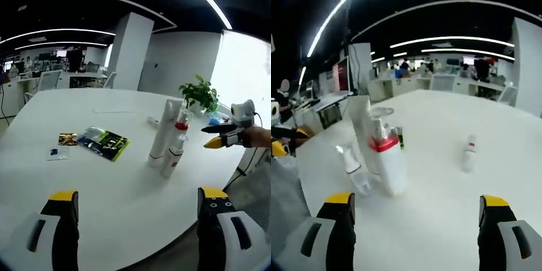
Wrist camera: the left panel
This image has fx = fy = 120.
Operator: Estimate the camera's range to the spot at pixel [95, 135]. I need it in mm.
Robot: 388 millimetres
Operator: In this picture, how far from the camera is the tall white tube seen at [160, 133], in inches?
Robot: 10.9 inches
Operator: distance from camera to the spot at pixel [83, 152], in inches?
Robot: 12.3 inches
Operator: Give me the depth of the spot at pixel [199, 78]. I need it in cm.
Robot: 93.0 centimetres
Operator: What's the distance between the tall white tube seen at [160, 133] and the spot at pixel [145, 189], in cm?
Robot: 13.6 centimetres
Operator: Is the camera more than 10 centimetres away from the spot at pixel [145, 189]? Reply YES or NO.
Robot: YES
